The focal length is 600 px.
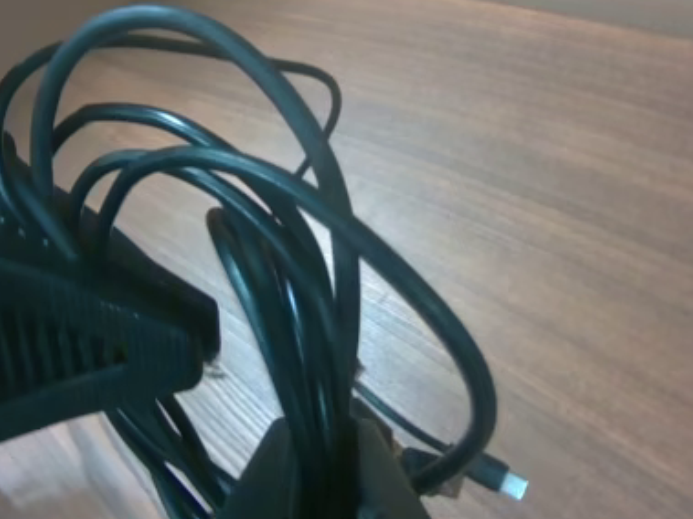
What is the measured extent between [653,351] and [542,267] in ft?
0.334

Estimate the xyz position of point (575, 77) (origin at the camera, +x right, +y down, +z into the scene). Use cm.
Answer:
(22.5, -18.0, 58.2)

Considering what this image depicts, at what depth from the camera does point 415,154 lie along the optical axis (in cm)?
59.4

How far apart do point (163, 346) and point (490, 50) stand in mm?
604

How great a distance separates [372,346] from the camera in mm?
495

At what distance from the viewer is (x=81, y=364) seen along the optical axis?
125 millimetres

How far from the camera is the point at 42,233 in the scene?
127mm

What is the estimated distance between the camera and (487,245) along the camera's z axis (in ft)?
1.682

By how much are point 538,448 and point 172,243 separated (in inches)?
16.13

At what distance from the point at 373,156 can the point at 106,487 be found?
0.393 m

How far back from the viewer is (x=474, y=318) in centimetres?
48.1

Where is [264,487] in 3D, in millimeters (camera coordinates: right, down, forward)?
(-10, 26, 70)

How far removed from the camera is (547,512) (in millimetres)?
396

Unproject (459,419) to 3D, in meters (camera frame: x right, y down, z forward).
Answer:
(0.083, 0.117, 0.443)

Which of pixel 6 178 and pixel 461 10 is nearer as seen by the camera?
pixel 6 178

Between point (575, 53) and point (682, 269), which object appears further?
point (575, 53)

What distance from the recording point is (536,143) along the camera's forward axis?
0.554 m

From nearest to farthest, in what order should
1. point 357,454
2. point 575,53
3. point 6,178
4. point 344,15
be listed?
point 357,454
point 6,178
point 575,53
point 344,15

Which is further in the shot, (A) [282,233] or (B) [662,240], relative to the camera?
(B) [662,240]

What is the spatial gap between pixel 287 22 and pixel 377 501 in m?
0.807

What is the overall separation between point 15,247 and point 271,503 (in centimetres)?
8.7

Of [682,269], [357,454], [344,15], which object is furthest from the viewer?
[344,15]

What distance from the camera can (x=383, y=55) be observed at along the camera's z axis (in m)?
0.690
